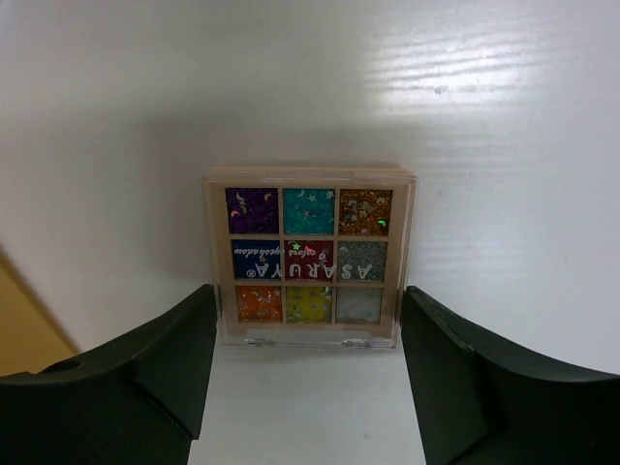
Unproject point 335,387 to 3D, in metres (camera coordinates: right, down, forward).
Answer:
(0.009, 0.071, 0.179)

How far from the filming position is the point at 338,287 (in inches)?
5.31

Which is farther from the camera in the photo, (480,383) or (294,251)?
(294,251)

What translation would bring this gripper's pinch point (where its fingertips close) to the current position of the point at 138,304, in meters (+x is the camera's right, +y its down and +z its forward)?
(-0.073, 0.007, 0.012)

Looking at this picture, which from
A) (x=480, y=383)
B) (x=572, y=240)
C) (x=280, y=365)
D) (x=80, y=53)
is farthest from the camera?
(x=280, y=365)

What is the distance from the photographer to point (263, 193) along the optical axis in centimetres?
12.2

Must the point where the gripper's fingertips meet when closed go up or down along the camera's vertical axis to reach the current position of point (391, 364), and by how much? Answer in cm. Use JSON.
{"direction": "down", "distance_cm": 3.6}

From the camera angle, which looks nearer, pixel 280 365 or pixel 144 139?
pixel 144 139

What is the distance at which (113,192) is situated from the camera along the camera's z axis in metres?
0.139

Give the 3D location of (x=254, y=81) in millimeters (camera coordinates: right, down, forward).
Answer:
(-20, -50, 122)

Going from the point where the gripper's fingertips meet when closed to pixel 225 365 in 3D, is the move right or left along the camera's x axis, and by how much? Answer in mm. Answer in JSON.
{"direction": "left", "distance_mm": 39}

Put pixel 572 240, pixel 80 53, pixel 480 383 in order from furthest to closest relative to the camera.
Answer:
pixel 572 240
pixel 80 53
pixel 480 383

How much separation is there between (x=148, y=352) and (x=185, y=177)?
0.235 feet

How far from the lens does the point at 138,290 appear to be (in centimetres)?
15.7

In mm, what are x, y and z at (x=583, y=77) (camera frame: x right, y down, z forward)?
(85, -51, 120)

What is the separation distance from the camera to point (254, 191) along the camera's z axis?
0.399 ft

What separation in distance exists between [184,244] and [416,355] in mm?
94

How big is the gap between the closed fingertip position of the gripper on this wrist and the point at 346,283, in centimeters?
2.0

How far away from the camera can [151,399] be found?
0.084m

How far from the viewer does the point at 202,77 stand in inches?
4.80

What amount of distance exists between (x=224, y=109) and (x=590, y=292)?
0.519ft

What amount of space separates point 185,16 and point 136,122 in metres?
0.038

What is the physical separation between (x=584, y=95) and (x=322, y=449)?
0.193 meters

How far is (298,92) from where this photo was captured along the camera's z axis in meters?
0.123

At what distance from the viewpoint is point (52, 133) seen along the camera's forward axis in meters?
0.130

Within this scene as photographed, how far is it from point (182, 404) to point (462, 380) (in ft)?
0.239

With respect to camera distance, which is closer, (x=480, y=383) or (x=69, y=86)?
(x=480, y=383)
